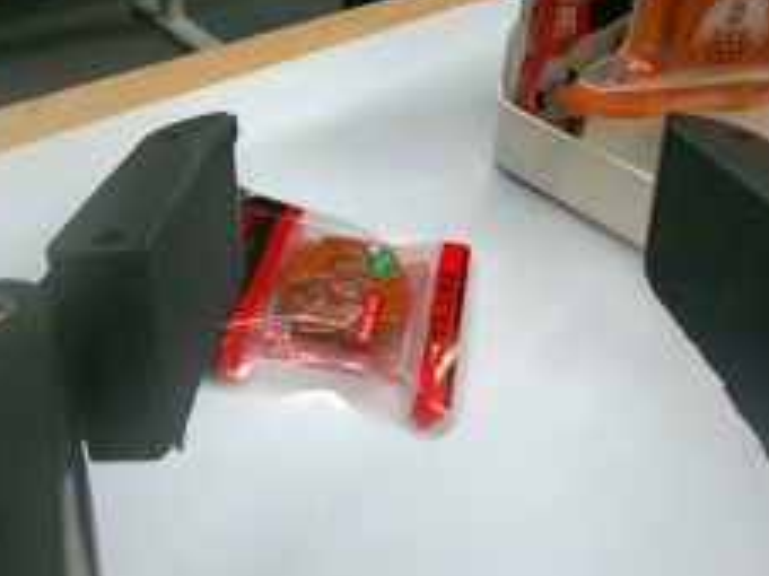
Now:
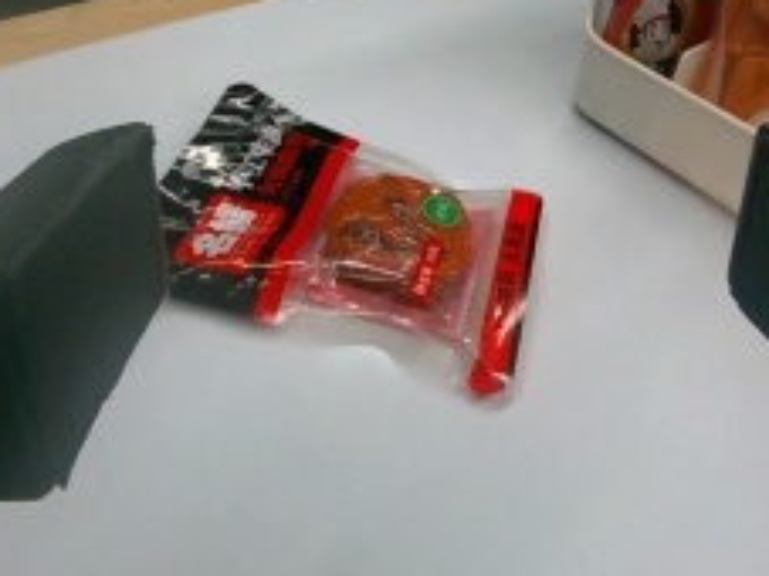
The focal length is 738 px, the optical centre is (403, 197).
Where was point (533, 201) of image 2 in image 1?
[461, 251]
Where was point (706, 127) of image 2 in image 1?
[611, 176]
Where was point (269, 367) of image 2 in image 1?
[234, 416]
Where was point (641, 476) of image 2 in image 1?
[567, 483]
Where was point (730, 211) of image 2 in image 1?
[636, 244]
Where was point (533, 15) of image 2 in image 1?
[456, 83]
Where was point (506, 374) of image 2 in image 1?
[444, 405]
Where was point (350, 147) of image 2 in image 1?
[296, 215]
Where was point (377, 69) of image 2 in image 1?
[317, 142]
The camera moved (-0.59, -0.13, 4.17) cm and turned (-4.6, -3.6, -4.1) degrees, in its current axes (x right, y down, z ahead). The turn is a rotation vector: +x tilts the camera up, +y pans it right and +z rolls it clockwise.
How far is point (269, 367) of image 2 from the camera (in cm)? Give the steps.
Match in image 1: (234, 416)
Lens distortion: small
With the camera's turn undone = (234, 416) rotated by (4.6, 3.6, 4.1) degrees = (272, 340)
Shift in y = 340 − 367 = -27 px
Pixels from centre = 340 − 197 = 143 px
Depth = (focal length × move down − pixels from centre × move ahead) ÷ shift = (738 × (-0.13) − 143 × 4.17) ÷ (-27) = (-95.94 − 596.31) ÷ (-27) = -692.25 ÷ (-27) = 25.6 cm
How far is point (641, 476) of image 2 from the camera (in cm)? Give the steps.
Match in image 1: (567, 483)
Lens distortion: small
With the camera's turn undone = (567, 483) rotated by (4.6, 3.6, 4.1) degrees = (592, 433)
Shift in x = 592 − 641 = -49 px
Pixels from centre = 592 − 403 = 189 px
Depth = (focal length × move right − pixels from centre × move ahead) ÷ shift = (738 × (-0.59) − 189 × 4.17) ÷ (-49) = (-435.42 − 788.13) ÷ (-49) = -1223.55 ÷ (-49) = 25.0 cm
